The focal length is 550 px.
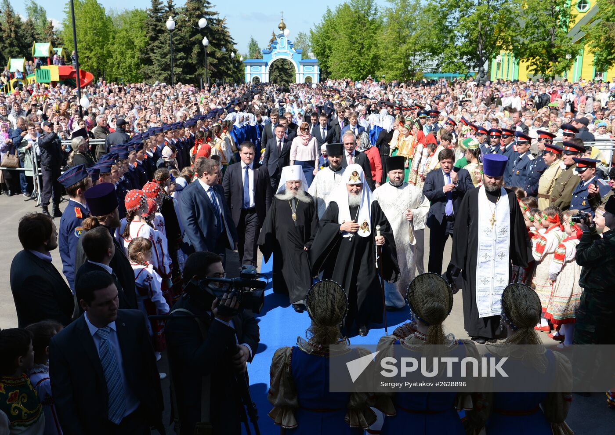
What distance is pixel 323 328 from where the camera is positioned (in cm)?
327

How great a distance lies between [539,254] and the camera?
647 centimetres

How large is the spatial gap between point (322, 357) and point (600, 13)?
1583 inches

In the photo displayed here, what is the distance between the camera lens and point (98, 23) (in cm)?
6281

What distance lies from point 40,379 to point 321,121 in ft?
39.9

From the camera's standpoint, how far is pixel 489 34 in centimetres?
4419

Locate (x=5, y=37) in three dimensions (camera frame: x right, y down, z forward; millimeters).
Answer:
(-36173, -21577, 65375)

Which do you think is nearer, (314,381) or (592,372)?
(314,381)

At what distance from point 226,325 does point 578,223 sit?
4528mm

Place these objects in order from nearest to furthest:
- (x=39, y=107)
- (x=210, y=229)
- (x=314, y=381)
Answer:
(x=314, y=381), (x=210, y=229), (x=39, y=107)

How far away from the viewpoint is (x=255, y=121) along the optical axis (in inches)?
766

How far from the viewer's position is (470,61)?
153ft

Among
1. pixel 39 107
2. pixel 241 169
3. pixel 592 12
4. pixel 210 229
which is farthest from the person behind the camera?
pixel 592 12

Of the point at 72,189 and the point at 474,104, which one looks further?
the point at 474,104

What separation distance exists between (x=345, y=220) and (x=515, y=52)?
4279cm

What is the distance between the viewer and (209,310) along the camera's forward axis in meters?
3.19

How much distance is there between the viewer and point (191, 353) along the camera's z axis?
3.05 metres

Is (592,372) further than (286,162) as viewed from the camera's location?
No

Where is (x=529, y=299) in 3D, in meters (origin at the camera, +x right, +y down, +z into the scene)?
(1.38, 0.51, 3.40)

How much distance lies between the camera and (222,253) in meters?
7.47

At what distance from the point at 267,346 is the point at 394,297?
200cm

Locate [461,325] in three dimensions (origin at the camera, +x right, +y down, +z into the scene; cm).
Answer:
(194, 137, 689)

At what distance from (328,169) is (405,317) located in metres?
2.55
